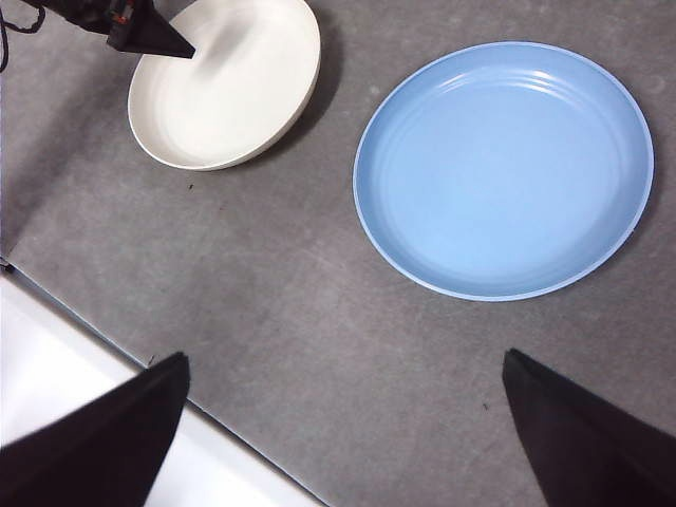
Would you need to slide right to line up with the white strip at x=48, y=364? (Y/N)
N
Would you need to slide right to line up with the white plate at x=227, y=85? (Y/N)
N
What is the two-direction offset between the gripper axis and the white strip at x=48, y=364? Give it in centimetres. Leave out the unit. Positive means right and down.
-26.5, 17.5
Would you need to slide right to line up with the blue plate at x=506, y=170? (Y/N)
Y
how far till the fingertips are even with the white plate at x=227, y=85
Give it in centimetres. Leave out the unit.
38.5
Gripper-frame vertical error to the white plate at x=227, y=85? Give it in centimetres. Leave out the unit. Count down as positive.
-5.6
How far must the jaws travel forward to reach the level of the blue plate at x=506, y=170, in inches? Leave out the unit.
9.7
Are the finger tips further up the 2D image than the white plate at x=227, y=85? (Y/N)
N
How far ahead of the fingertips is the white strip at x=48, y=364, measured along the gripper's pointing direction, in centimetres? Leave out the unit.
25.6
